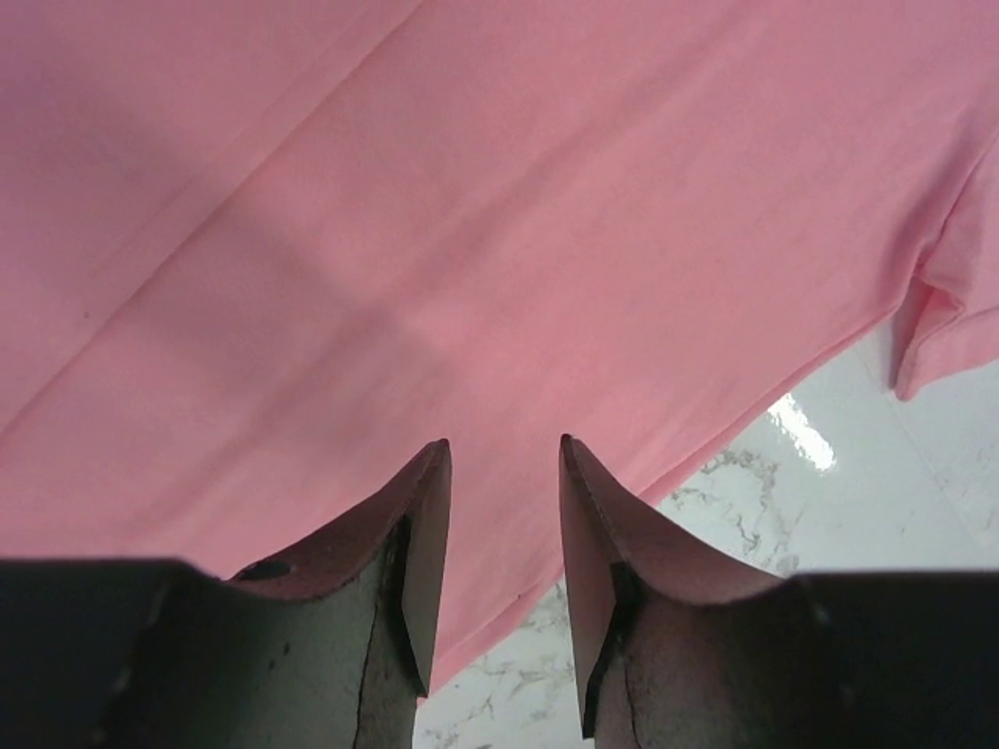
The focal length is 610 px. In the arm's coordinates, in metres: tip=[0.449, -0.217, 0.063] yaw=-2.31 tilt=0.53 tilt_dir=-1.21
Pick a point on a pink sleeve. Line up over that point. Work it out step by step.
Pink sleeve: at (956, 334)
Where the gripper would land: (464, 377)
Gap right in the image ≈ 0.202 m
Gap up in the image ≈ -0.008 m, after correcting for the viewing angle (in raw pixels, the point is above the landing spot)
Image right, in the arm's axes = (cos(yaw), sin(yaw)) = (cos(-2.31), sin(-2.31)) = (-0.674, -0.739)
Image up, in the arm's axes = (-sin(yaw), cos(yaw)) = (0.739, -0.674)
Move = gap right × image right + gap up × image up = 0.202 × (-0.674, -0.739) + (-0.008) × (0.739, -0.674) = (-0.142, -0.144) m
New position = tip + move = (0.449, -0.217) + (-0.142, -0.144) = (0.307, -0.361) m
Length of the move = √((-0.142)² + (-0.144)²) = 0.202 m
Lined up to begin with (within 0.02 m)? 0.202 ≥ 0.02, so no
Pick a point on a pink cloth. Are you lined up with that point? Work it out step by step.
Pink cloth: at (320, 237)
Where the gripper would land: (464, 377)
Gap right in the image ≈ -0.038 m
Gap up in the image ≈ 0.046 m
Image right, in the arm's axes = (cos(yaw), sin(yaw)) = (cos(-2.31), sin(-2.31)) = (-0.674, -0.739)
Image up, in the arm's axes = (-sin(yaw), cos(yaw)) = (0.739, -0.674)
Move = gap right × image right + gap up × image up = -0.038 × (-0.674, -0.739) + 0.046 × (0.739, -0.674) = (0.060, -0.003) m
New position = tip + move = (0.449, -0.217) + (0.060, -0.003) = (0.509, -0.220) m
Length of the move = √(0.060² + (-0.003)²) = 0.060 m
Lined up (within 0.02 m)? 0.060 ≥ 0.02, so no
